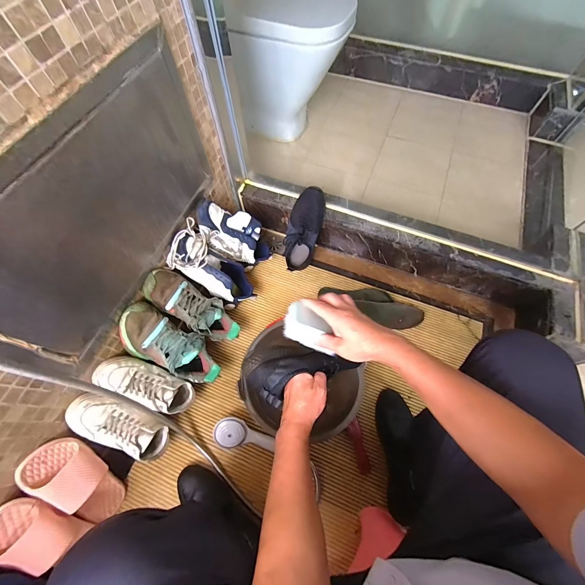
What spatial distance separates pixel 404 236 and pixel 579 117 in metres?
0.994

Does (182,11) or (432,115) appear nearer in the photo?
(182,11)

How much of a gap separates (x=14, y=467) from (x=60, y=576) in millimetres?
380

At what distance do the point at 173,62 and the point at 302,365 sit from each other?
63.4cm

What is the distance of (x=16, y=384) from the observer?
1.552ft

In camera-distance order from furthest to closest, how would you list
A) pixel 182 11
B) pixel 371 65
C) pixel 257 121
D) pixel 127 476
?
pixel 371 65, pixel 257 121, pixel 127 476, pixel 182 11

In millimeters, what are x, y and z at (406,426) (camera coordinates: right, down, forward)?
(256, 300, 635)

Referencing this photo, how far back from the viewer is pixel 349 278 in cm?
94.0

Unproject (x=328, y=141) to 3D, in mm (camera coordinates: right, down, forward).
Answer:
(162, -688, 1290)

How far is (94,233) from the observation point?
1.648ft

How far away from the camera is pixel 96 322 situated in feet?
1.865

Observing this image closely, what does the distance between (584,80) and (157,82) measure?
169.7 centimetres

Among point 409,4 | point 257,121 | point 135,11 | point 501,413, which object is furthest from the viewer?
point 409,4

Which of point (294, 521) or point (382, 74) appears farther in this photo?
point (382, 74)

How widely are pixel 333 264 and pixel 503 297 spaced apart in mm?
532

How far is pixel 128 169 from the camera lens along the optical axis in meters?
0.524

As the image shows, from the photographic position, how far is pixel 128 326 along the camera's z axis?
2.100 feet

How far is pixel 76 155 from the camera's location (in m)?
0.431

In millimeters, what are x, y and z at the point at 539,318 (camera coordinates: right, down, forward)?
(699, 73, 801)

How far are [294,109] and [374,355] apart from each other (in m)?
1.074

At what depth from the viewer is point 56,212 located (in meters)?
0.433

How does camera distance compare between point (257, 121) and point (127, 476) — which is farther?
point (257, 121)

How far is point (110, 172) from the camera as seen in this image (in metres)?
0.489
